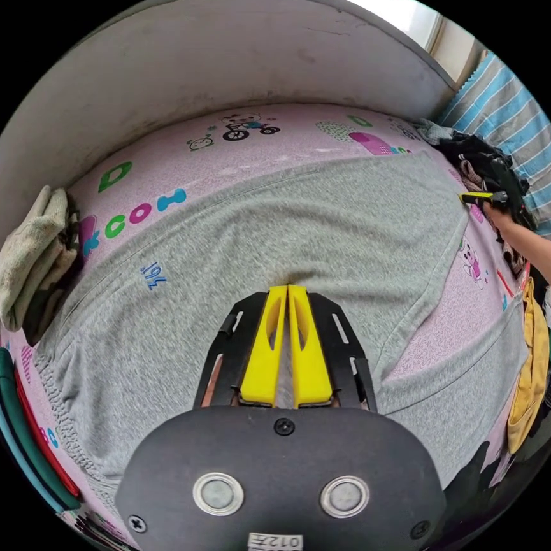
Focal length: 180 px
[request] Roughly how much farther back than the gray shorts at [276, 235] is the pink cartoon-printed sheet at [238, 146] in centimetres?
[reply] Something like 9.3 centimetres.
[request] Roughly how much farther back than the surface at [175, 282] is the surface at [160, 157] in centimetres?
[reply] Something like 10.6 centimetres.
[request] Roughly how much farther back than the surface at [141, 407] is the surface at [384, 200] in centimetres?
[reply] Something like 13.4 centimetres.
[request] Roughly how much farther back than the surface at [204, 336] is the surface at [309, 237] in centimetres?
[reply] Something like 4.9 centimetres.
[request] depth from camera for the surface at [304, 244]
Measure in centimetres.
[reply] 21.3 centimetres, roughly.
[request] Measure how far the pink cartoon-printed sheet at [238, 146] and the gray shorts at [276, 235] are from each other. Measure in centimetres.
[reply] 24.7 centimetres or so.
